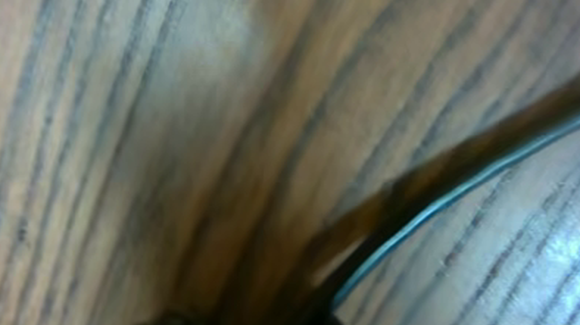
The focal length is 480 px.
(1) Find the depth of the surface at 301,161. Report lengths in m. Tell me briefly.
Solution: The surface at 301,161 lies at roughly 0.090 m from the camera.
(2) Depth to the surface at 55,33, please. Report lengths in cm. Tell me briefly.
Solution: Relative to the camera, the surface at 55,33 sits at a depth of 8.6 cm.
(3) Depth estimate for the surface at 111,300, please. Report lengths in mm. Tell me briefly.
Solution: The z-distance from the camera to the surface at 111,300 is 99 mm.
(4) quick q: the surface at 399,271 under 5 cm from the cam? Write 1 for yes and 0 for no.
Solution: 0
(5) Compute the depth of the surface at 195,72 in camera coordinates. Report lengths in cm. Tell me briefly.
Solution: Relative to the camera, the surface at 195,72 sits at a depth of 8.7 cm.
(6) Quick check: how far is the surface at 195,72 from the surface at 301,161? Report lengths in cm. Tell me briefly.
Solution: The surface at 301,161 lies at a distance from the surface at 195,72 of about 2.6 cm.
